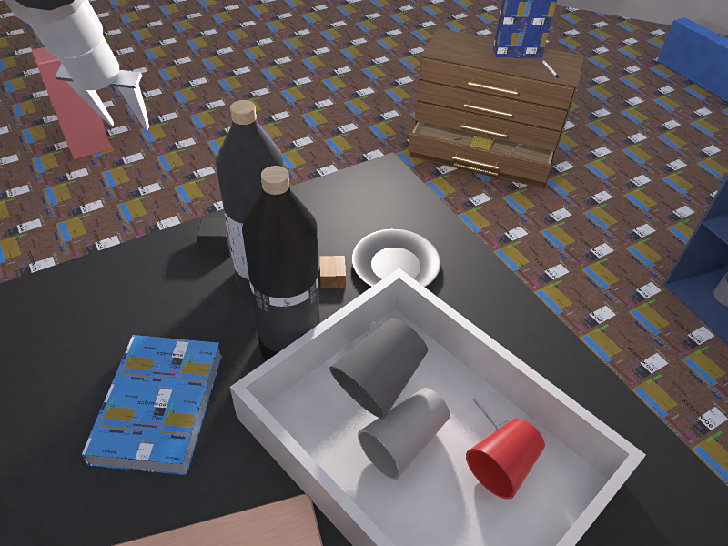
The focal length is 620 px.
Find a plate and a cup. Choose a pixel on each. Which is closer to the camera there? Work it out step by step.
Plate: at (394, 255), depth ≈ 102.6 cm
Cup: at (380, 366), depth ≈ 72.0 cm
Compare the depths: 72.0 < 102.6
Closer: cup
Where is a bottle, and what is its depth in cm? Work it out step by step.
Location: (281, 264)
Edges: (248, 266), (316, 256)
Size in the image = √((316 - 248)² + (266 - 256)²) = 69 px
True size ≈ 8.2 cm
Distance from the camera = focal length × true size / size in the image = 620 × 8.2 / 69 = 73.7 cm
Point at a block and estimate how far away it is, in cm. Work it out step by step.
Location: (332, 271)
Edges: (332, 255), (333, 286)
Size in the image = √((333 - 332)² + (286 - 255)²) = 31 px
True size ≈ 5.0 cm
Distance from the camera = focal length × true size / size in the image = 620 × 5.0 / 31 = 100.0 cm
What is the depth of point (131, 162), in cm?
238.8
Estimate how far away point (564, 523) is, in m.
0.734
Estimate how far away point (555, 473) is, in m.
0.777
